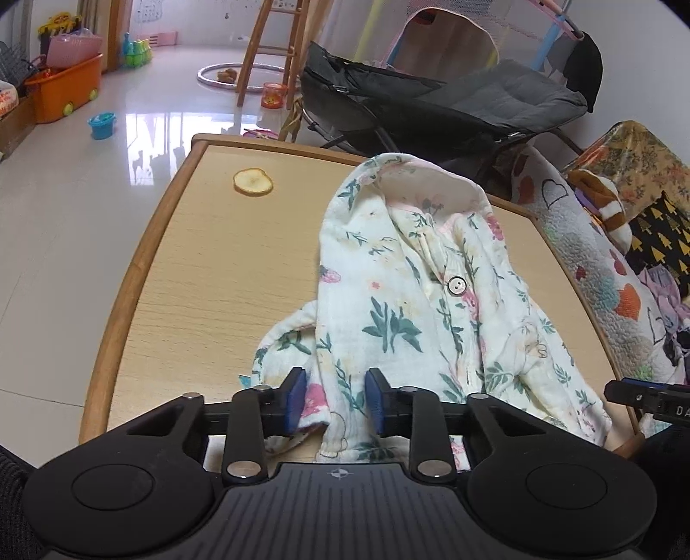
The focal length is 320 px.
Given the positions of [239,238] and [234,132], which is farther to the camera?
[234,132]

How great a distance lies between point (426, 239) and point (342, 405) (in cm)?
17.8

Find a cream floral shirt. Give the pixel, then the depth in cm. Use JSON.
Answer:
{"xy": [413, 301], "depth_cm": 20.7}

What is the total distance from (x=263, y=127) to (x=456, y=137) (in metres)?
1.068

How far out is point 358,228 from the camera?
0.803 ft

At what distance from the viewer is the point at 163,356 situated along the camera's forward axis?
0.549ft

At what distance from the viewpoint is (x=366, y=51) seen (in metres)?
1.078

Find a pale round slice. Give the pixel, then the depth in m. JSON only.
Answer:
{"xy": [253, 182], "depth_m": 0.291}

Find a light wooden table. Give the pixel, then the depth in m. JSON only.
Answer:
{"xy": [207, 275], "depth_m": 0.213}

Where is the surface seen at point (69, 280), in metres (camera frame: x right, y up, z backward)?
(-0.739, 0.052, -0.652)

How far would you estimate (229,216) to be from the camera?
0.257 metres

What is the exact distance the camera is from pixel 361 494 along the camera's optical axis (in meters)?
0.051

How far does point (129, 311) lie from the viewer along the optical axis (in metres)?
0.174

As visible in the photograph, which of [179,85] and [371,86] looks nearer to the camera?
[371,86]

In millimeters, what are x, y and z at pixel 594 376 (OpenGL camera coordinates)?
(268, -83, -265)

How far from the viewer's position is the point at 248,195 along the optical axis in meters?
0.281

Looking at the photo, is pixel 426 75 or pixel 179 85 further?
pixel 426 75

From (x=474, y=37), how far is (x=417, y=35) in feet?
1.637

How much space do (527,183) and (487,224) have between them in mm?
938

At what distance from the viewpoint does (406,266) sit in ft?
0.754
